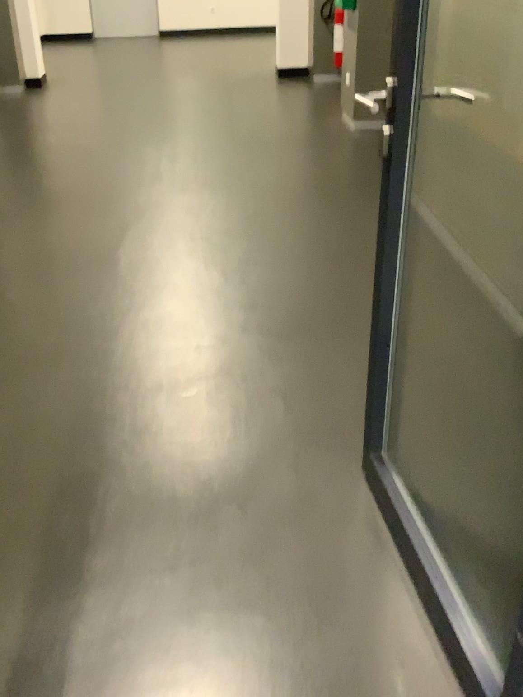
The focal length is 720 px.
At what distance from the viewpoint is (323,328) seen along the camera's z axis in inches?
111

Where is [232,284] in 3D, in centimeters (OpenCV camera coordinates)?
(-13, -28, 320)

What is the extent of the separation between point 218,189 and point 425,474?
272 cm

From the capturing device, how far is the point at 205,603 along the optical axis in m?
1.71

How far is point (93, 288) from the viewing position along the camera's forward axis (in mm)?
3192

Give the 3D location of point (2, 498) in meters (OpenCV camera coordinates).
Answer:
(-0.72, 0.42, 2.02)

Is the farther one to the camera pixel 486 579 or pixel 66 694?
pixel 486 579

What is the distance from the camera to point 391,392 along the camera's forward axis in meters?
1.86

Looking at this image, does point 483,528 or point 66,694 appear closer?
point 66,694

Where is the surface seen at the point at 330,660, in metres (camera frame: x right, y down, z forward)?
(0.15, 0.66, 1.57)

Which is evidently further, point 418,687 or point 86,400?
point 86,400

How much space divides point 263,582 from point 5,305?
1.87 metres

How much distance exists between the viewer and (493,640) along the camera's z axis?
5.01ft

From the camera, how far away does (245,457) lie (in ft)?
7.10

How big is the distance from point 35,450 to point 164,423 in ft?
1.32

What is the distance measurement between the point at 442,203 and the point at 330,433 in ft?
4.93

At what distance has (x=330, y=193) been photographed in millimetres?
4247

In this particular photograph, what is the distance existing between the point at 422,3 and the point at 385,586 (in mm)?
1293

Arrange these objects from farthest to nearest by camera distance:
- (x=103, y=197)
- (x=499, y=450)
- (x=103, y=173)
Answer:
(x=103, y=173), (x=103, y=197), (x=499, y=450)

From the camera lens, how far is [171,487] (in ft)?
6.74

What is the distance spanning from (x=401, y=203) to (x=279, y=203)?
2506 millimetres

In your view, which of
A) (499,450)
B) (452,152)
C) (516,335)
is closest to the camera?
(516,335)

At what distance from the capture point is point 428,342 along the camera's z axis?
1957mm
